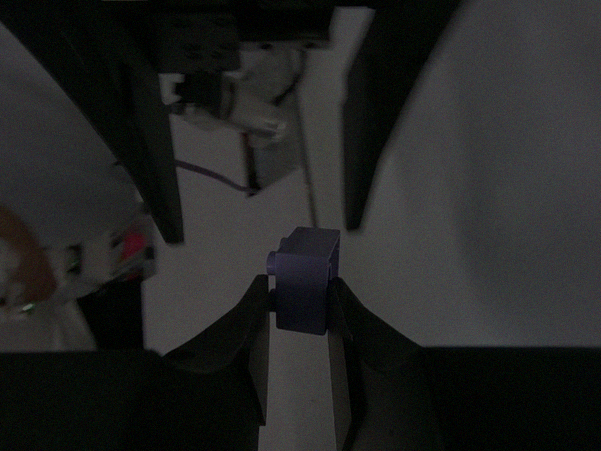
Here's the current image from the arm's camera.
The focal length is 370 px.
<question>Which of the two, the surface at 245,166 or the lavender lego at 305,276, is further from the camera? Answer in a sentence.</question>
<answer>Of the surface at 245,166 and the lavender lego at 305,276, the one with the larger depth is the surface at 245,166.</answer>
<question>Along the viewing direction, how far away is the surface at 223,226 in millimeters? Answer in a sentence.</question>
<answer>From the viewpoint of this photo, the surface at 223,226 is 613 millimeters away.</answer>
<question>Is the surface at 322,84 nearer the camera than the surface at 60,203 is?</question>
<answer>yes</answer>
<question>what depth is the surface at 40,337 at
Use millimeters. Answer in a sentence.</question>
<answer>The depth of the surface at 40,337 is 964 millimeters.</answer>
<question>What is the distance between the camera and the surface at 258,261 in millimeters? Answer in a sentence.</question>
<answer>Seen from the camera, the surface at 258,261 lies at a depth of 533 millimeters.</answer>
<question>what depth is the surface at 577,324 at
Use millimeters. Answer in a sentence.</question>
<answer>Seen from the camera, the surface at 577,324 lies at a depth of 257 millimeters.</answer>
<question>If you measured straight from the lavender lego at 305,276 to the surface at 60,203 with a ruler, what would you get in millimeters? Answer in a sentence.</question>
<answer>The real-world distance between the lavender lego at 305,276 and the surface at 60,203 is approximately 1806 millimeters.</answer>
